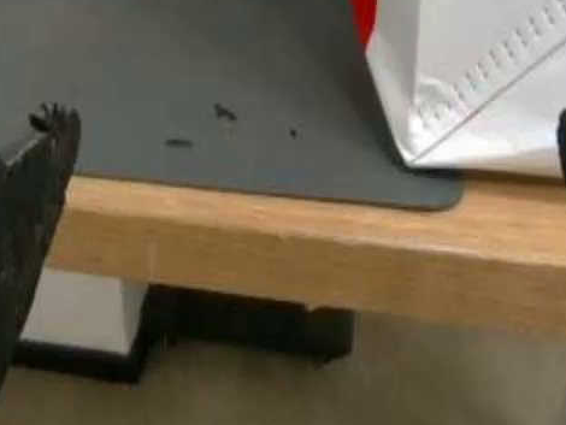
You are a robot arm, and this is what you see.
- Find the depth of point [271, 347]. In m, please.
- 1.312 meters.
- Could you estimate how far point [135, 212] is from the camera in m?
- 0.239 meters.
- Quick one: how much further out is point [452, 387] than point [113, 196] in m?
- 1.031 meters.
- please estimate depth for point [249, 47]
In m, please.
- 0.343 meters.
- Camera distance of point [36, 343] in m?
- 1.260 meters.
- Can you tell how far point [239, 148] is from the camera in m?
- 0.266 meters.
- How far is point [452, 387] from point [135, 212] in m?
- 1.150 meters.
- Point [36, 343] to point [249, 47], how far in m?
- 1.082 meters.
